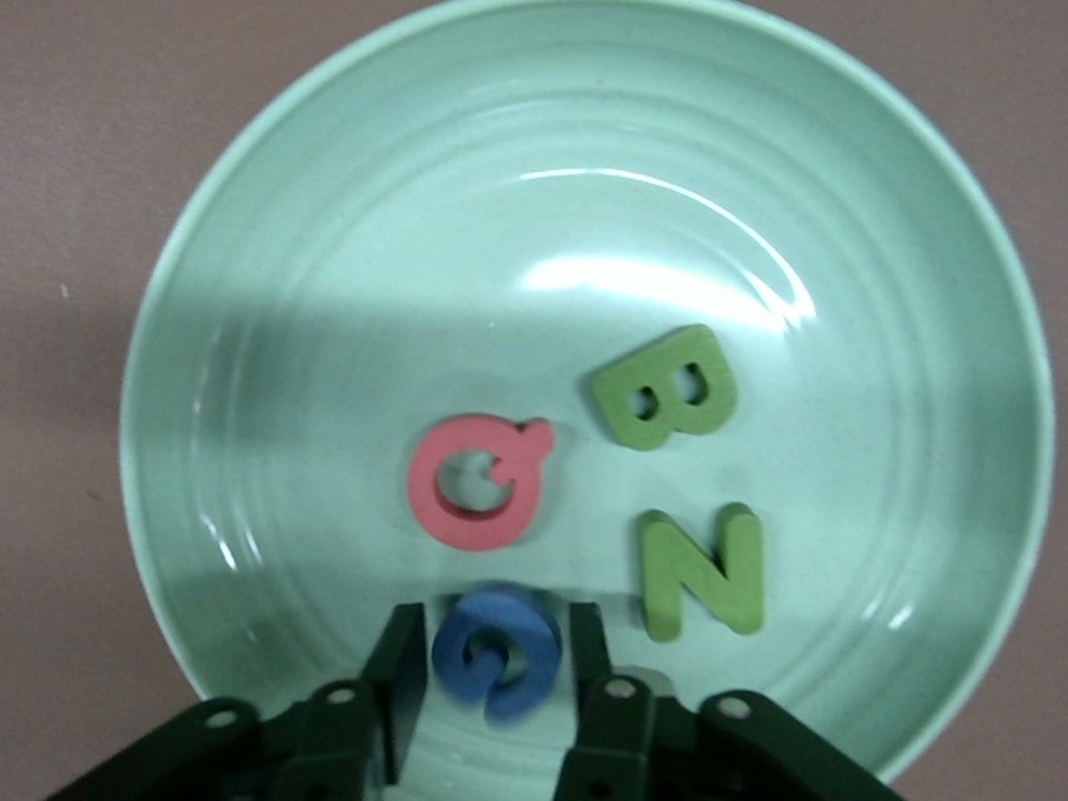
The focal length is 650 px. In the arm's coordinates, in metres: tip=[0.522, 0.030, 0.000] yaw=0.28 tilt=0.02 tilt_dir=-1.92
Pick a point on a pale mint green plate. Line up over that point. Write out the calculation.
Pale mint green plate: at (503, 192)
Where the gripper would land: (495, 638)
Gap right in the picture ≈ 0.004 m
Gap up in the picture ≈ 0.109 m
Picture right, in the arm's axes = (cos(yaw), sin(yaw)) = (cos(0.28), sin(0.28)) = (0.961, 0.276)
Picture up, in the arm's axes = (-sin(yaw), cos(yaw)) = (-0.276, 0.961)
Move = gap right × picture right + gap up × picture up = 0.004 × (0.961, 0.276) + 0.109 × (-0.276, 0.961) = (-0.026, 0.106) m
New position = tip + move = (0.522, 0.030) + (-0.026, 0.106) = (0.496, 0.136) m
Length of the move = √((-0.026)² + 0.106²) = 0.109 m
Lined up before the move (within 0.02 m)? 0.109 ≥ 0.02, so no
